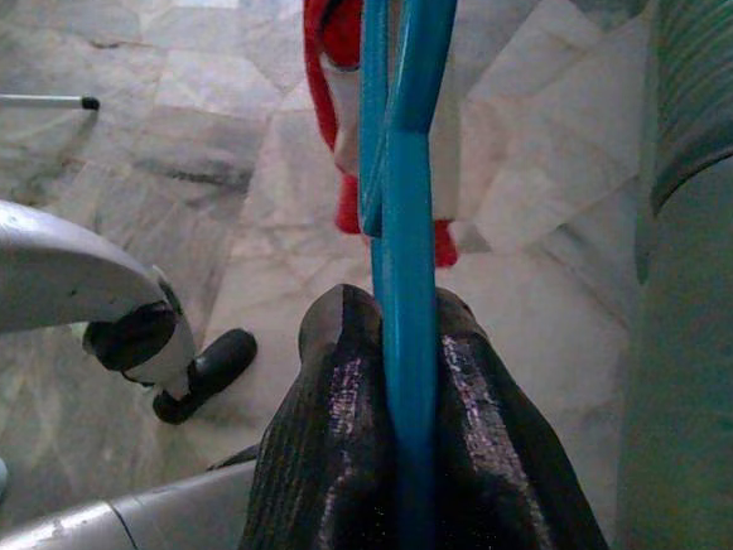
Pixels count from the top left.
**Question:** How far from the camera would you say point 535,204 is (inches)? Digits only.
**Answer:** 31.1

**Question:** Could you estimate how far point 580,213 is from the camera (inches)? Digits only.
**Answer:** 30.5

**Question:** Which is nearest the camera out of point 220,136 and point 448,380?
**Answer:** point 448,380

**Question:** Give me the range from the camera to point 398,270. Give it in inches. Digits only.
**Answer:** 2.8

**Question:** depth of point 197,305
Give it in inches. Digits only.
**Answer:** 31.9

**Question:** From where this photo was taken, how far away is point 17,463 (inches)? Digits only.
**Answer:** 30.5

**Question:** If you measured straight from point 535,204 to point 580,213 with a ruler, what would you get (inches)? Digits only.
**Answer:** 2.6

